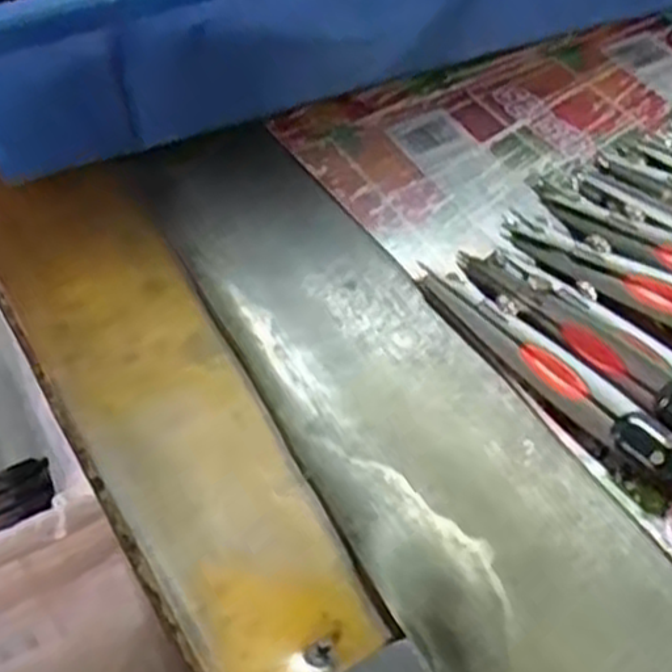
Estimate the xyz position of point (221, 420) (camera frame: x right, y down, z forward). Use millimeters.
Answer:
(-34, 25, 291)

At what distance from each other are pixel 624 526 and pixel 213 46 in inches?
8.93

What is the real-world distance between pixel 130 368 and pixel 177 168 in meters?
0.10

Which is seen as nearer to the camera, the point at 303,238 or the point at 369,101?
the point at 303,238

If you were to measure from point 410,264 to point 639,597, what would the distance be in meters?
0.14

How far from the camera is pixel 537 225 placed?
1.091 ft

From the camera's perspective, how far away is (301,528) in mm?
262

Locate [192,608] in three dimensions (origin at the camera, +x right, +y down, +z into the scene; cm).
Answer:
(-3.5, 6.7, 24.9)

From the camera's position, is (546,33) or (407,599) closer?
(407,599)

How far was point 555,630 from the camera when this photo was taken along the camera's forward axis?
0.785 feet

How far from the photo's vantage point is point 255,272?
0.33m

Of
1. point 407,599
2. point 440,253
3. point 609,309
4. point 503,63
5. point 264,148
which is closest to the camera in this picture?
point 407,599

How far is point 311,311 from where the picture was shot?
0.32 metres

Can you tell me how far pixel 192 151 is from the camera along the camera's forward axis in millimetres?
374

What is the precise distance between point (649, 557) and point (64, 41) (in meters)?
0.24

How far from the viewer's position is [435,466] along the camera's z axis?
0.27 m

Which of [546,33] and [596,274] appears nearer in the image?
[596,274]

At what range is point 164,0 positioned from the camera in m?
0.32

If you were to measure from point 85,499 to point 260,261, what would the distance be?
0.14 meters

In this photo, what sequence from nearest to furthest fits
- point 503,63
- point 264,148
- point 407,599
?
point 407,599 → point 264,148 → point 503,63

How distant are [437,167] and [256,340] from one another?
109 millimetres

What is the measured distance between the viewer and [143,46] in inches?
13.36

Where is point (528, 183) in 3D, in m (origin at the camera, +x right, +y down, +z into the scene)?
(0.073, -0.058, 0.354)
